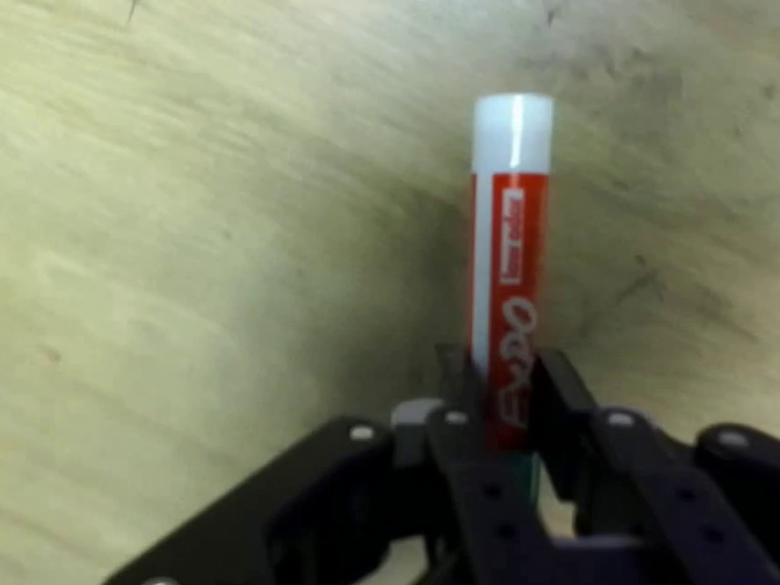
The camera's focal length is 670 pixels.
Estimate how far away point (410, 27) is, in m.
0.258
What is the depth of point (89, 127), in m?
0.285
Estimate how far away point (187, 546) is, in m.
0.091
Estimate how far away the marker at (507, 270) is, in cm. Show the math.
Real size ≈ 1.7 cm
Edge pixels: (470, 268), (542, 272)
Size in the image = √((542 - 470)² + (272 - 268)²) = 72 px
Distance = focal length · real size / size in the image = 670 · 1.7 / 72 = 15.8 cm
